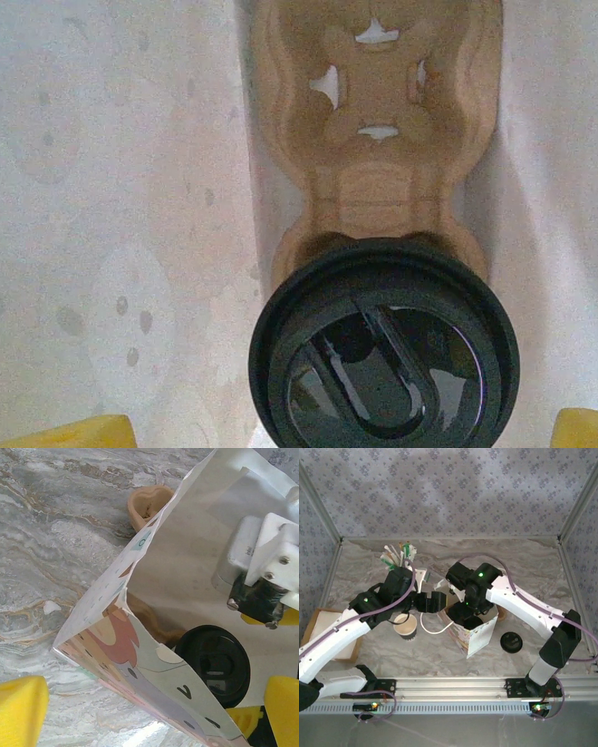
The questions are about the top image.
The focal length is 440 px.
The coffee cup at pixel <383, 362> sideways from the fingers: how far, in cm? 1.2 centimetres right
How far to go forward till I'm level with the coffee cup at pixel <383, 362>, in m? 0.036 metres
